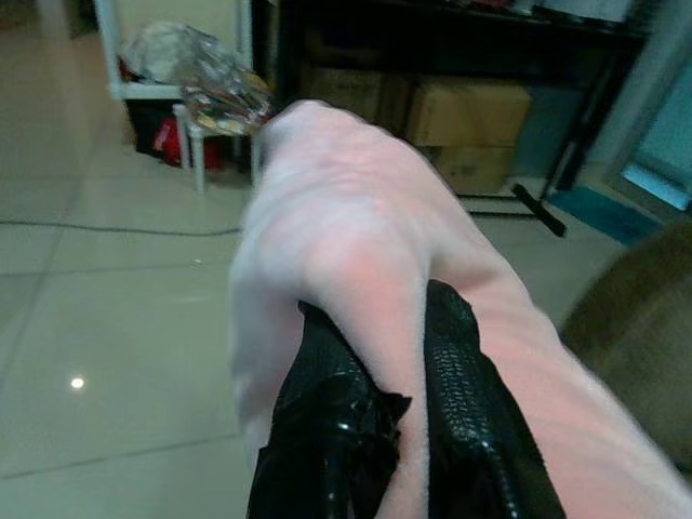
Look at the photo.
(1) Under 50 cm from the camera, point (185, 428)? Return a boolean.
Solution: false
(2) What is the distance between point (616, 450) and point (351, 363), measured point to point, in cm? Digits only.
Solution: 8.8
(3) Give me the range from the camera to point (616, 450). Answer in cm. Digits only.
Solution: 10.9
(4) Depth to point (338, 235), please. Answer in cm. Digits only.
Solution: 7.6
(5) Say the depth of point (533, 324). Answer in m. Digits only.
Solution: 0.136
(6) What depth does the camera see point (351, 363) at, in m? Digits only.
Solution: 0.061
